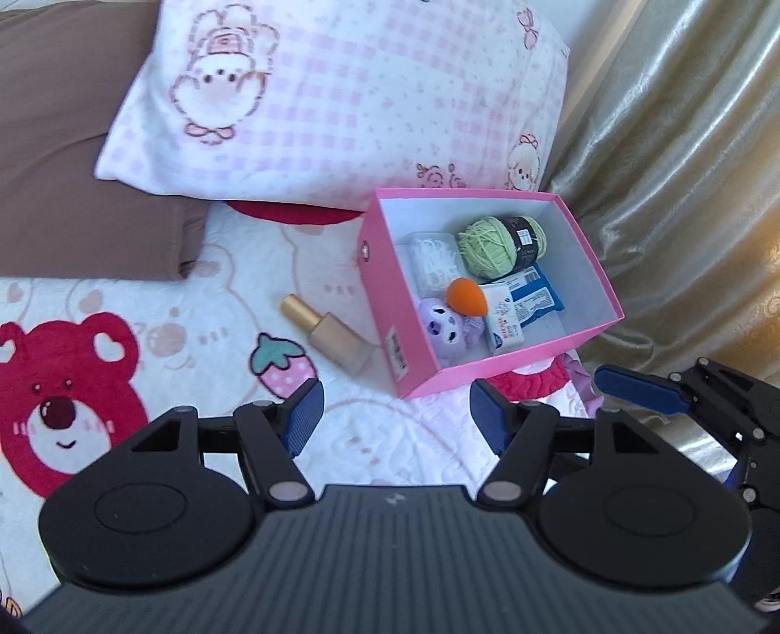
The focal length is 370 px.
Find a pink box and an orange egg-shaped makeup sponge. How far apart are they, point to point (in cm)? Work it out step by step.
Pink box: pixel (426, 375), depth ≈ 31.0 cm
Orange egg-shaped makeup sponge: pixel (464, 296), depth ≈ 39.8 cm
Difference in the image plane ≈ 8.5 cm
Depth difference = 39.8 − 31.0 = 8.8 cm
Total distance = √(difference in the image plane² + depth difference²) = √(8.5² + 8.8²) = 12.2 cm
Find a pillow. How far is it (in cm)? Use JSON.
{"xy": [323, 104], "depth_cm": 35.5}
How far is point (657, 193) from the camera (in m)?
0.53
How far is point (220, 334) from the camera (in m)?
0.35
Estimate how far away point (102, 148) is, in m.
0.26
